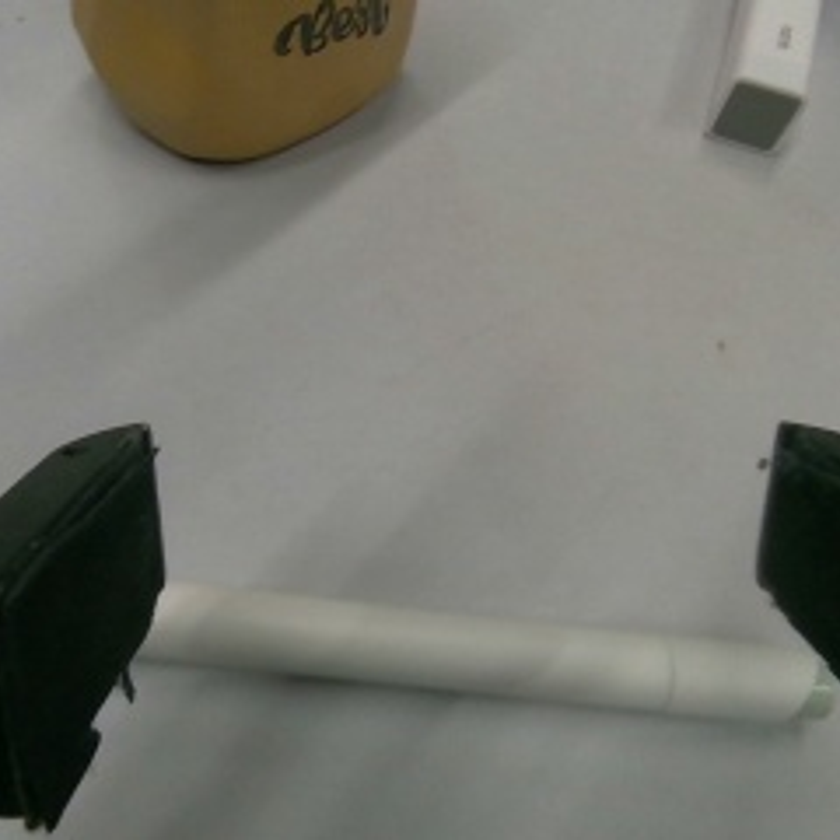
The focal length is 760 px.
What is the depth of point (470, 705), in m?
0.129
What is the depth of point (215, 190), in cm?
18.5
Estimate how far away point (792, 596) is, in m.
0.089
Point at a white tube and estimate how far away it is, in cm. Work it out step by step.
Location: (460, 652)
Opposite edges: (486, 694), (493, 621)
Size in pixels = √((493 - 486)² + (694 - 621)²) = 73 px
Real size ≈ 1.2 cm
Depth = focal length × real size / size in pixels = 760 × 1.2 / 73 = 12.5 cm
